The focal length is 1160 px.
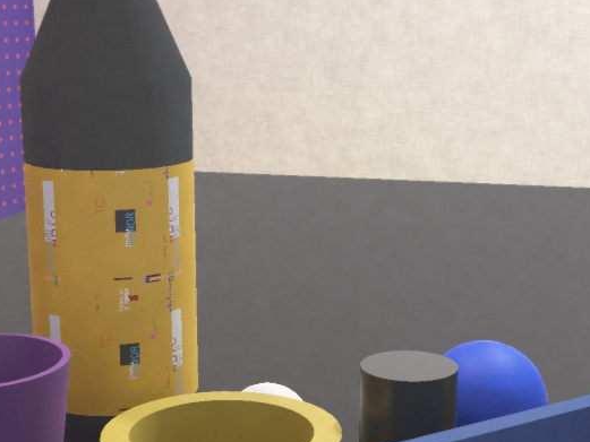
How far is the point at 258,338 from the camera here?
0.765 meters

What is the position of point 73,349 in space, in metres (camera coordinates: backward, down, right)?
(-0.508, 0.057, -0.098)

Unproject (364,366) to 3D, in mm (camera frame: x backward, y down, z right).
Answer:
(-482, 61, 29)

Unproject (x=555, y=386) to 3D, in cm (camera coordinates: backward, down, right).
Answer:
(-67.1, 9.7, 15.2)

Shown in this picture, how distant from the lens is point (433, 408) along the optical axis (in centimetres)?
46.8

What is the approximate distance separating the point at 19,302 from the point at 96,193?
1.278 feet

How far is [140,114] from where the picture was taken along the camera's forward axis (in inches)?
19.35

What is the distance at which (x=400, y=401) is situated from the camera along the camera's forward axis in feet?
1.529

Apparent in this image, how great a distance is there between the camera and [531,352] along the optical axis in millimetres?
735

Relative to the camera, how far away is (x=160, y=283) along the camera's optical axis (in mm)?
510

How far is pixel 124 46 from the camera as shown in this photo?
1.608 ft

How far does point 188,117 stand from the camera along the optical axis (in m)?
0.516

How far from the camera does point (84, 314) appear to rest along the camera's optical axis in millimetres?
504
